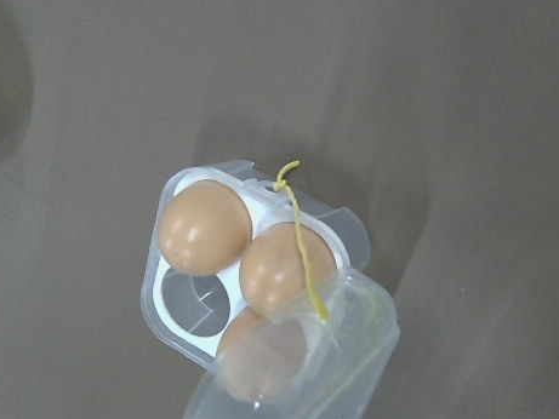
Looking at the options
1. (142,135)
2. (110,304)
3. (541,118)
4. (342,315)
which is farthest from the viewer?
(110,304)

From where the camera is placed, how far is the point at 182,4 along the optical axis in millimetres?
288

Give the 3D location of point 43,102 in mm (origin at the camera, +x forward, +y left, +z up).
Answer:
(354, 144, 65)

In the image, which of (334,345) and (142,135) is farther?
(142,135)

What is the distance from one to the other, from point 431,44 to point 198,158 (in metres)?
0.137

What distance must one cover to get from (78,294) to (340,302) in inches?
9.89

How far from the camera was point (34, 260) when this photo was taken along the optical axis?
398 mm

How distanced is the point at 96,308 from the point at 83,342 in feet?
0.110

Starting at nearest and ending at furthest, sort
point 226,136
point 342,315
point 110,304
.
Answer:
point 342,315 → point 226,136 → point 110,304

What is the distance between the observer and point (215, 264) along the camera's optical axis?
25.3cm

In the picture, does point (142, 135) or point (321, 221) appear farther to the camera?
point (142, 135)

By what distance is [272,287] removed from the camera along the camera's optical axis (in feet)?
0.763

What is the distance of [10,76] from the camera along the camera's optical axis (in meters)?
0.362

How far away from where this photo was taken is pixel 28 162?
37.5 cm

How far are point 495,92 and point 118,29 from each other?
7.91 inches

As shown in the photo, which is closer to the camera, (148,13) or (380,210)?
(380,210)

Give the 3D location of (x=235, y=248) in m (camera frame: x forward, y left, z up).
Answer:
(0.255, 0.020, -0.018)

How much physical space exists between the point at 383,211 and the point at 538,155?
0.072m

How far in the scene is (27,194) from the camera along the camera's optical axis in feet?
1.257

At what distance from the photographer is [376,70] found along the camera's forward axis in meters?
0.248

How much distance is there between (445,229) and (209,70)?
14.2 centimetres

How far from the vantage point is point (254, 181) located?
25.8cm

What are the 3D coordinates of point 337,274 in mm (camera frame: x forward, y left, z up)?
(236, -25, -28)
